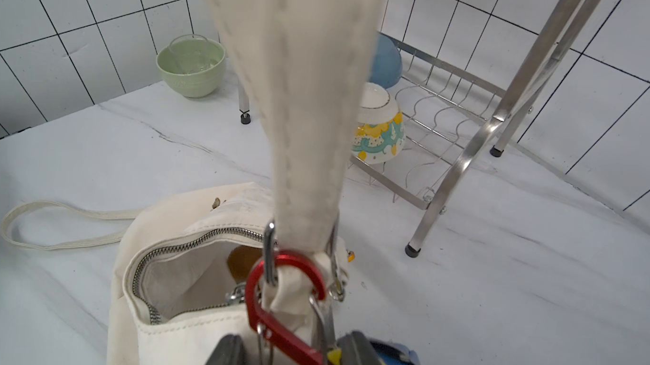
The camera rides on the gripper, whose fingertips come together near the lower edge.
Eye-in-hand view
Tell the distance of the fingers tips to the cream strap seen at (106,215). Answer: approximately 395 mm
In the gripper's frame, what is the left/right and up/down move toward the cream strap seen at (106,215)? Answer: left by 241 mm / down by 147 mm
